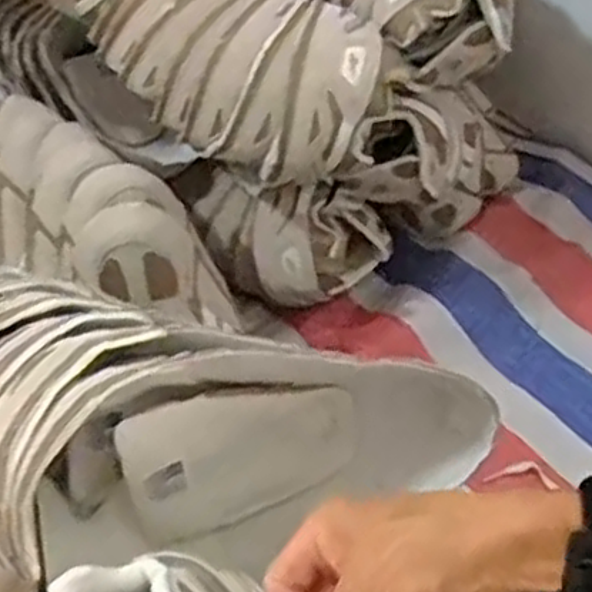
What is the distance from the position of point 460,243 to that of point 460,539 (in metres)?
0.615

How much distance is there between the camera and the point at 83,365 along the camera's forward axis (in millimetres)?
464

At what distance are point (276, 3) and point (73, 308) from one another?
1.249 feet

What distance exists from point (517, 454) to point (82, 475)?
43.7 cm

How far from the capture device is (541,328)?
2.993 feet

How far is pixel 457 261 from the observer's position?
36.92 inches

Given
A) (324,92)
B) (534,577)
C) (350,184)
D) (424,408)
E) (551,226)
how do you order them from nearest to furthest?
(534,577) < (424,408) < (324,92) < (350,184) < (551,226)

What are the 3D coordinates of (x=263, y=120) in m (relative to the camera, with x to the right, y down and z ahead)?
(-0.027, -0.145, 0.746)

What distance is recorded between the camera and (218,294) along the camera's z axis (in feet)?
2.619

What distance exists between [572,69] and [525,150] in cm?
10.6

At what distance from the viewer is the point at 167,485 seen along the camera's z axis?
51.5 centimetres

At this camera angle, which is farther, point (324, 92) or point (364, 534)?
point (324, 92)

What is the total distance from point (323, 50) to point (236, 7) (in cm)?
9.7

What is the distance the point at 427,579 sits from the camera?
363 millimetres

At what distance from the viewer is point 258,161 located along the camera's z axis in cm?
76.4

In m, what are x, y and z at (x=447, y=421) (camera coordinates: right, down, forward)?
(0.086, 0.071, 0.514)

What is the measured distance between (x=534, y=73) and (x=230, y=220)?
0.414 m

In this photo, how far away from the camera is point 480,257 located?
946mm

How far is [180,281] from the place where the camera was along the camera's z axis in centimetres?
76.3

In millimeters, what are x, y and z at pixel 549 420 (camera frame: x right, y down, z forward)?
(241, 117, 855)

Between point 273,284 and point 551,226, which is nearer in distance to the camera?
point 273,284

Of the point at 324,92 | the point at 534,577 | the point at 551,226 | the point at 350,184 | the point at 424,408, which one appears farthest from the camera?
the point at 551,226

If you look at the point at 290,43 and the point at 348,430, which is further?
the point at 290,43
